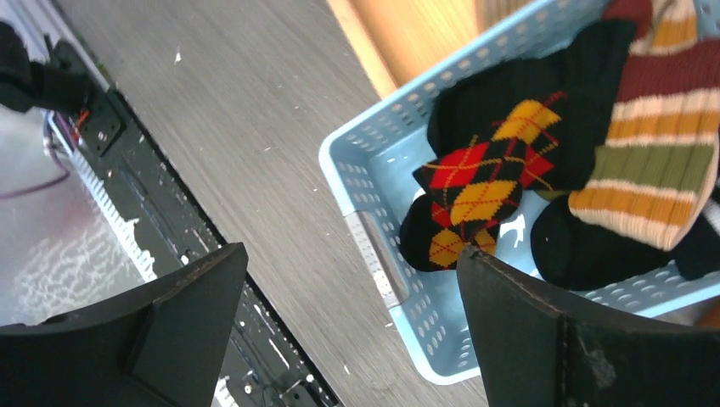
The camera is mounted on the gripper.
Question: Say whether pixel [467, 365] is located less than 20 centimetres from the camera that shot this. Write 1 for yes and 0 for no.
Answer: 0

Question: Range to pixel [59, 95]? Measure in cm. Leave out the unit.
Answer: 48.5

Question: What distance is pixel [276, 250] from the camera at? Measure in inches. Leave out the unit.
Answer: 16.3

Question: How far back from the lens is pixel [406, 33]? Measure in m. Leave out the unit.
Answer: 0.359

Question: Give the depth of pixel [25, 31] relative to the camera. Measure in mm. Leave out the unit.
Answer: 589

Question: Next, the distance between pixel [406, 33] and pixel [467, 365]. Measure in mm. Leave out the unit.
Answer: 303

